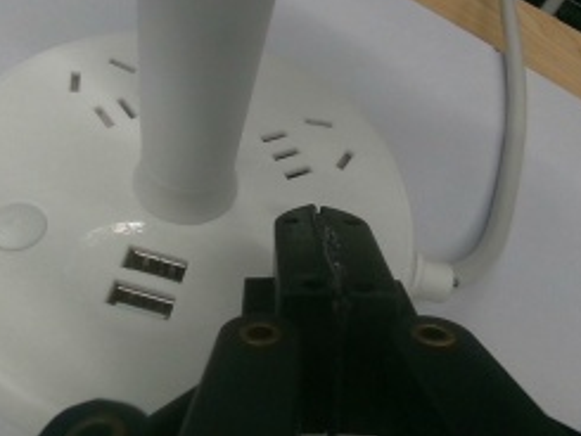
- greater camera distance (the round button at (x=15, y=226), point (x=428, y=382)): The round button at (x=15, y=226)
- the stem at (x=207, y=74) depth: 2.7 inches
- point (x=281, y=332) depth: 2.8 inches
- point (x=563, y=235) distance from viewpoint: 7.2 inches
